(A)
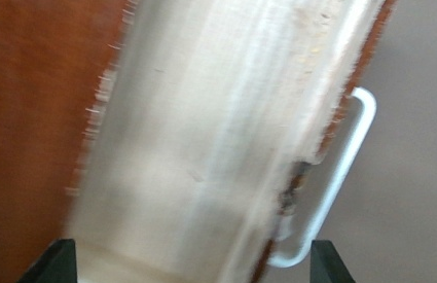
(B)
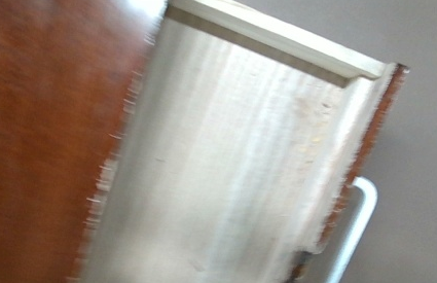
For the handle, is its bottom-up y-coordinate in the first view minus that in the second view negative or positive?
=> positive
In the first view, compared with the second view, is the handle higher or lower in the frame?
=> higher
